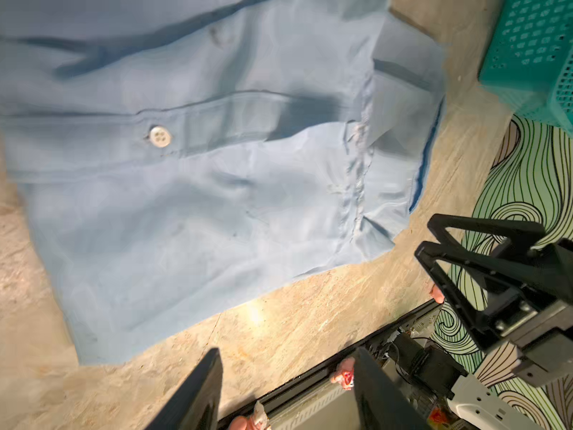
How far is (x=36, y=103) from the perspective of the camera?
0.118 metres

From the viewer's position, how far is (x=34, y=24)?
114mm

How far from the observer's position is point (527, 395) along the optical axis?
1.989 feet

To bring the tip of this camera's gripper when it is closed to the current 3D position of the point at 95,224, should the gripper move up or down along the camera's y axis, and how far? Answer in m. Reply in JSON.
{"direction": "up", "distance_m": 0.048}

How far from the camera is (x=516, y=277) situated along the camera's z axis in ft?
0.489

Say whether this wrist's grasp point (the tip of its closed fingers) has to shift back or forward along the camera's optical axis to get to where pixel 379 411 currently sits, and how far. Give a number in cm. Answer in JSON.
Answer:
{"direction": "back", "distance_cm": 2.5}

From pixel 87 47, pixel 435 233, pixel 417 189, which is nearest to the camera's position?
pixel 87 47

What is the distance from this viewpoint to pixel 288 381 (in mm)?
372

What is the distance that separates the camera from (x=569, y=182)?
0.542 meters

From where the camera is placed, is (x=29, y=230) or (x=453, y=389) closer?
(x=29, y=230)

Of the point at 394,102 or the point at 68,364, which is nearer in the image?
the point at 68,364

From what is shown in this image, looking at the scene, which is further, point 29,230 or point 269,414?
point 269,414

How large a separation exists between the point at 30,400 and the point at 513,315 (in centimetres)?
34.1

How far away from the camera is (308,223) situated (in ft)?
0.719

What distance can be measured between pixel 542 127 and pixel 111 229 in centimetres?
85.5

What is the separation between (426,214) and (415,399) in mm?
328

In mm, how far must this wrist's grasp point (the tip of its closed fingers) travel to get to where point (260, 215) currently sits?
119

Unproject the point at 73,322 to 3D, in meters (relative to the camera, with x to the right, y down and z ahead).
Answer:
(-0.137, 0.064, 0.153)

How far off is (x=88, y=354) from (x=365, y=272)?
0.355m

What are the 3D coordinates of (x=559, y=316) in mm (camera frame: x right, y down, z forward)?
(157, 54, 136)

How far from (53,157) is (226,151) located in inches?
3.52

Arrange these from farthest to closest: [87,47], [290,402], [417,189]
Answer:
[290,402] → [417,189] → [87,47]

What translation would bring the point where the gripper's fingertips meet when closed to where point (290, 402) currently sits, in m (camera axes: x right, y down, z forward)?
(0.008, 0.238, 0.300)

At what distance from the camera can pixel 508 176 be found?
0.623m

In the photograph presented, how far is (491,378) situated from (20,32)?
3.339 ft

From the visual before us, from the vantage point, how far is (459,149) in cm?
44.8

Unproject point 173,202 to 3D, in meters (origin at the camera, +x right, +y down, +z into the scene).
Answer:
(-0.075, -0.008, 0.161)
